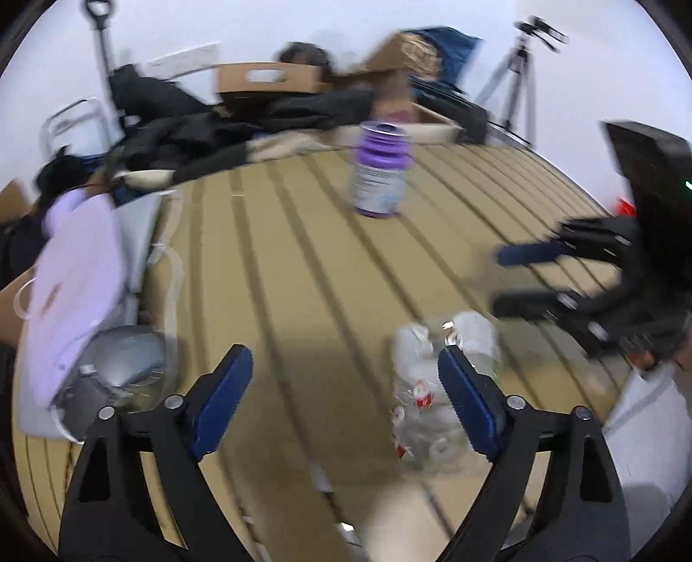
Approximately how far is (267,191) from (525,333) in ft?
1.147

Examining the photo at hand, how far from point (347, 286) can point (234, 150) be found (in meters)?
0.347

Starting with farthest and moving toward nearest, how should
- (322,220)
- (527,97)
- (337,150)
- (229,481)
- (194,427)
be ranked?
(527,97) > (337,150) > (322,220) > (229,481) > (194,427)

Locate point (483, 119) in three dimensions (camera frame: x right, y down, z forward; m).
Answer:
(0.338, -0.383, 0.503)

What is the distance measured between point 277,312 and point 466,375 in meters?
0.168

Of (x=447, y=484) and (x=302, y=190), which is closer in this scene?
(x=447, y=484)

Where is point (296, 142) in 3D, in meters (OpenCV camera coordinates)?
(-0.087, -0.237, 0.425)

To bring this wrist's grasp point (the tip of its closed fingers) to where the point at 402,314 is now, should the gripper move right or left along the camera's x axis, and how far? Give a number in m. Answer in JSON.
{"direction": "right", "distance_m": 0.049}

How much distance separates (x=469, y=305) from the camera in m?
0.230

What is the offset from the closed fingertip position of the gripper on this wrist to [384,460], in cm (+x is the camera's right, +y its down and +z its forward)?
(2.7, 8.9, 1.5)

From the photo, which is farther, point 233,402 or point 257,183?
point 257,183

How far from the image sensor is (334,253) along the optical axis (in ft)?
0.868

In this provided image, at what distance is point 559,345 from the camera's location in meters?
0.199

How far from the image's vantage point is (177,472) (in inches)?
1.58

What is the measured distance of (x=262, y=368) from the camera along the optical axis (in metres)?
0.186

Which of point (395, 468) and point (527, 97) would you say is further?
point (527, 97)

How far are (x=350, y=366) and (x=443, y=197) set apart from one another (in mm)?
272

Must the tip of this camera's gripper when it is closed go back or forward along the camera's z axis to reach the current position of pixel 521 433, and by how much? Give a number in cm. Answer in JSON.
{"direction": "back", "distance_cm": 7.8}

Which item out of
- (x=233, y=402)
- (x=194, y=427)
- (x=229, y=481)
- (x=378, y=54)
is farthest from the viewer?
(x=378, y=54)

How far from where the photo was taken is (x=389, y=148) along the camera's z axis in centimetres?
24.8

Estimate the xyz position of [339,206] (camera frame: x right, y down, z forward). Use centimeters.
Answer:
(-0.6, -8.4, 31.6)

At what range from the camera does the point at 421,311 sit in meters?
0.225

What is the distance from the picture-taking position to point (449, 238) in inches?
11.35

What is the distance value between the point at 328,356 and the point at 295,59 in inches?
29.38

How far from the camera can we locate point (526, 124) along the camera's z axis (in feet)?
3.154

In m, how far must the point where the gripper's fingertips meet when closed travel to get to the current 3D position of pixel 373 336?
0.082

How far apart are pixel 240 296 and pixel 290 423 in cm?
12.1
